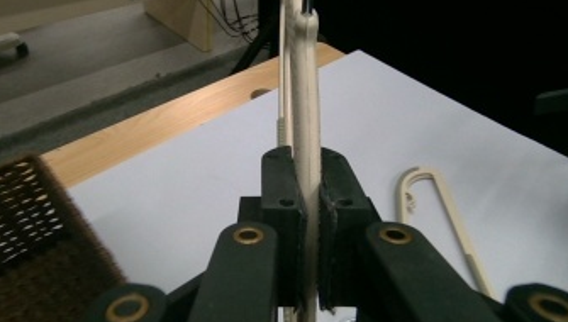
Taking depth into account, point (556, 272) and point (65, 316) are fifty-two centimetres apart.
Taking depth into account, point (29, 12) and point (540, 280) are one hundred fifty centimetres apart.
Taking depth into account, point (41, 166) and point (311, 266) are twenty-nine centimetres apart.
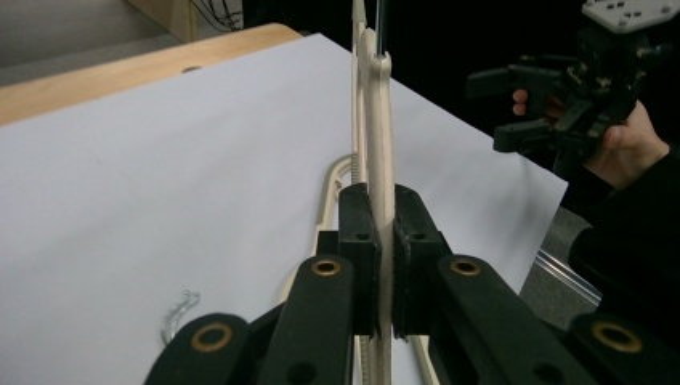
Taking depth into account, point (623, 129) and point (97, 149) are fifty centimetres apart.
Taking depth into account, point (234, 360) and point (18, 206) are thirty-six centimetres apart.
Taking depth into account, point (137, 60) and point (327, 81) are twenty-eight centimetres apart.
